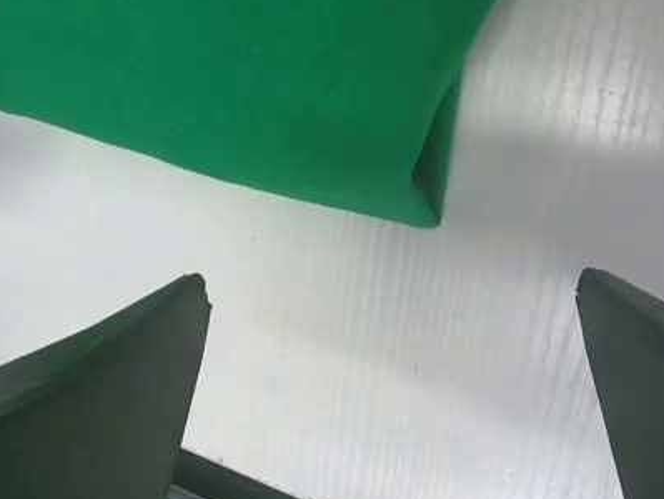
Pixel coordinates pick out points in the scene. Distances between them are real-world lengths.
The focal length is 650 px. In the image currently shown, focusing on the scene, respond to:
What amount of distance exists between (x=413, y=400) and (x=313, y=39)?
0.431 feet

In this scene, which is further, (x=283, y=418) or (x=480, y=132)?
(x=283, y=418)

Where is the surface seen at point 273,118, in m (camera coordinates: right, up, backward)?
(-0.019, 0.046, -0.223)

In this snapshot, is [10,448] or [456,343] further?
[456,343]

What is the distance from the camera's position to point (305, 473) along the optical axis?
0.268m

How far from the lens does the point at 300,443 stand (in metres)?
0.266

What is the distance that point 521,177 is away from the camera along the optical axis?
196 mm

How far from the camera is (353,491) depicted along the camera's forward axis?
0.258 m

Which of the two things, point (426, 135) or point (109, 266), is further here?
point (109, 266)

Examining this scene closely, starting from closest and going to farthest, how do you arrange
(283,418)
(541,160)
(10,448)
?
1. (10,448)
2. (541,160)
3. (283,418)

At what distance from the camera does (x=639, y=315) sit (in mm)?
107

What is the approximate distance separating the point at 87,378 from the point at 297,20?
15.1 centimetres

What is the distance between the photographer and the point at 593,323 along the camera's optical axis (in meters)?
0.135

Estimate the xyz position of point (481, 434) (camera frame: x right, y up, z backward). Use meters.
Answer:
(0.053, -0.064, -0.225)

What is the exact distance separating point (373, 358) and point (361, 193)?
0.208 feet

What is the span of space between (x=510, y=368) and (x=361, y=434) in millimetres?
67

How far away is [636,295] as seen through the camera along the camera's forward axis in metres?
0.117

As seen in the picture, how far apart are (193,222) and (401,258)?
9.4 cm

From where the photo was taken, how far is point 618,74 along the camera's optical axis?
0.571 feet

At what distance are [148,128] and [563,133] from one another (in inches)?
6.11

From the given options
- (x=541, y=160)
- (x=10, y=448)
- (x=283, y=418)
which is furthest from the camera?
(x=283, y=418)

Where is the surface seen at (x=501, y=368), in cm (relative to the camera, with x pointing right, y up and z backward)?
(5.8, -4.0, -21.5)

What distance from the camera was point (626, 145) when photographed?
0.178 meters
